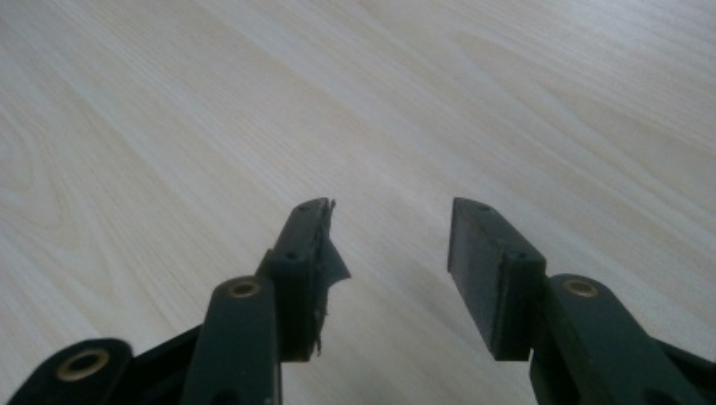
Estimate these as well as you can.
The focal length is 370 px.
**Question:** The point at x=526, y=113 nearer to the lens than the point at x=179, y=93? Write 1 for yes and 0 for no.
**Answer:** 1

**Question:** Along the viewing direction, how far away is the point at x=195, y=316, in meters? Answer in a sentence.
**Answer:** From where the picture was taken, the point at x=195, y=316 is about 0.150m away.

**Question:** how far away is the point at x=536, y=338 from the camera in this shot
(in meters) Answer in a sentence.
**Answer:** Looking through the camera, the point at x=536, y=338 is about 0.071m away.

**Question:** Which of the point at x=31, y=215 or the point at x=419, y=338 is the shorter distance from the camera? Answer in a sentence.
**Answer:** Between the point at x=31, y=215 and the point at x=419, y=338, the one more in the foreground is the point at x=419, y=338.

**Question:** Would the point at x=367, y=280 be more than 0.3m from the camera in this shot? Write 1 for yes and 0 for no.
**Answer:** 0

